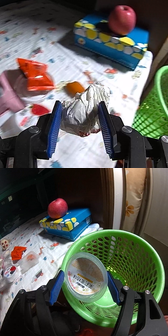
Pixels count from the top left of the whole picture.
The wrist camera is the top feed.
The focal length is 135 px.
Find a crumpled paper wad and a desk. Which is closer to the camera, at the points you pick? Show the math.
Crumpled paper wad: at (86, 106), depth ≈ 12.0 cm
Desk: at (14, 45), depth ≈ 40.9 cm
Comparison: 12.0 < 40.9
Answer: crumpled paper wad
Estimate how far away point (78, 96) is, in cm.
12.9
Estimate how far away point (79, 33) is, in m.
0.398
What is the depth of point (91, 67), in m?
0.386
